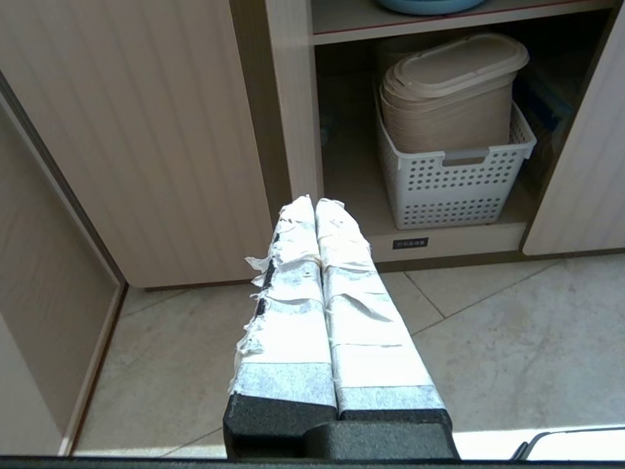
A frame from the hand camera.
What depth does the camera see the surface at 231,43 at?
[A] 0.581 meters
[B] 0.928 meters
A
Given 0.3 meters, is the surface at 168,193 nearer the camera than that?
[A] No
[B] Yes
A
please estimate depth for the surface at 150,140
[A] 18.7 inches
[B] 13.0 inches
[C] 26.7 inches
C
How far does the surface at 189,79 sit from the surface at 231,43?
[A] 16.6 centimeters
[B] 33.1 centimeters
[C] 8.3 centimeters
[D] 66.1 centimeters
C
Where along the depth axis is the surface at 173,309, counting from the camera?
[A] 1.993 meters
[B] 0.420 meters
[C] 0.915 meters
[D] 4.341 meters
C
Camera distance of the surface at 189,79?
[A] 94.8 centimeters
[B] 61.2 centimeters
B
